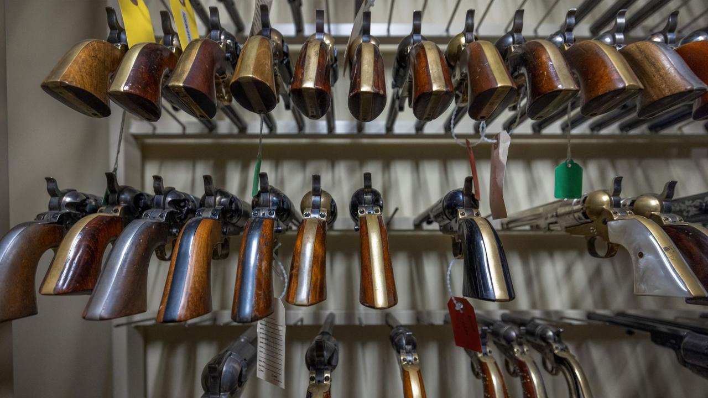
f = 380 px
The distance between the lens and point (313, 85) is 33.6 centimetres.
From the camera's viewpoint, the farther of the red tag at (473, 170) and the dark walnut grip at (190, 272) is the red tag.
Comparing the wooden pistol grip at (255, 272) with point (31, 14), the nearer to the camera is the wooden pistol grip at (255, 272).
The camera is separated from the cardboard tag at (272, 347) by 40.3 centimetres.
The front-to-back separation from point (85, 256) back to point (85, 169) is 20.5 centimetres.
